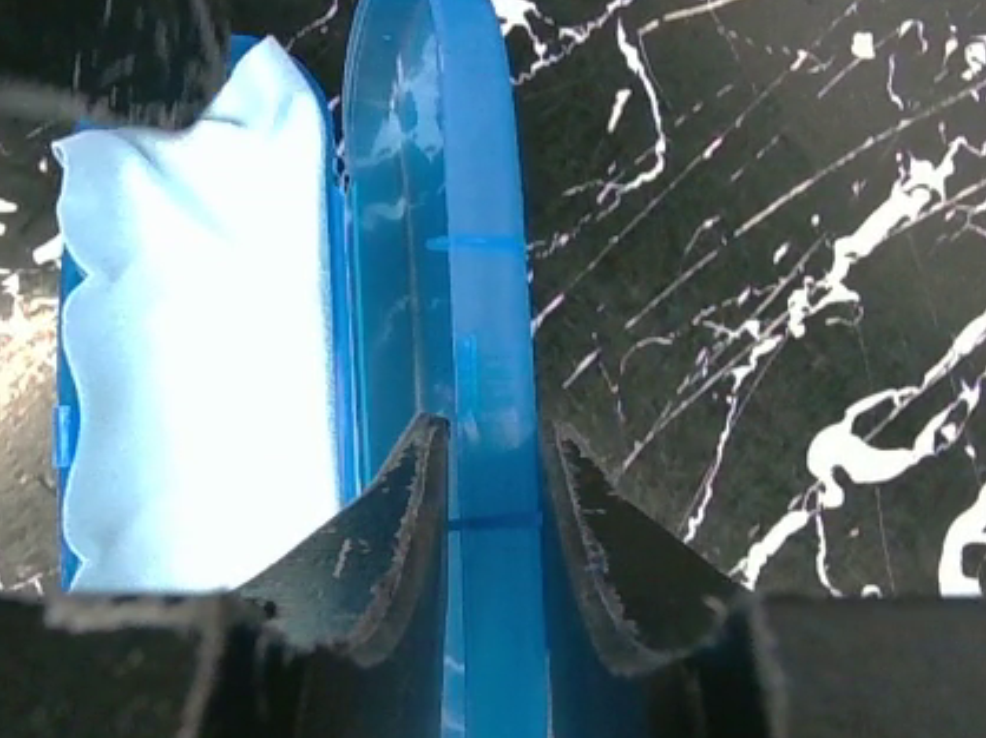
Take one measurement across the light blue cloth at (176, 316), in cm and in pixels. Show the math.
Real size ≈ 5.4 cm
Opposite edges: (61, 320), (328, 313)
Size in pixels = √((328 − 61)² + (320 − 313)²) = 267 px
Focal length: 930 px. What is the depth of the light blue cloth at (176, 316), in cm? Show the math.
Depth = focal length × real size / size in pixels = 930 × 5.4 / 267 = 18.8 cm
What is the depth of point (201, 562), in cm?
19.0
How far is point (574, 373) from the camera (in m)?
0.215
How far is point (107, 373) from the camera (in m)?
0.189
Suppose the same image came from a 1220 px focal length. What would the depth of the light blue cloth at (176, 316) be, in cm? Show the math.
Depth = focal length × real size / size in pixels = 1220 × 5.4 / 267 = 24.7 cm
